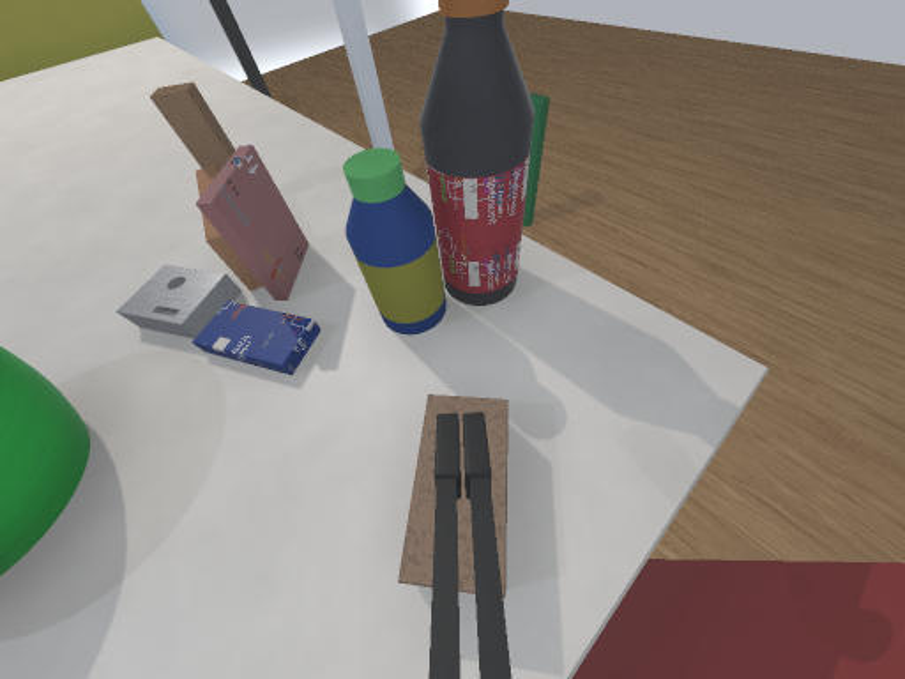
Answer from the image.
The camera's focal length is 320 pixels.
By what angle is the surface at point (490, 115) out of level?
63°.
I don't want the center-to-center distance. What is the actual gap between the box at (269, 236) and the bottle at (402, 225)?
3.4 inches.
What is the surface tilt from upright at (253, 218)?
0°.
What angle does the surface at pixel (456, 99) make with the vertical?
27°.
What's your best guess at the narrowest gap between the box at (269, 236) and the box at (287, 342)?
0.7 inches.
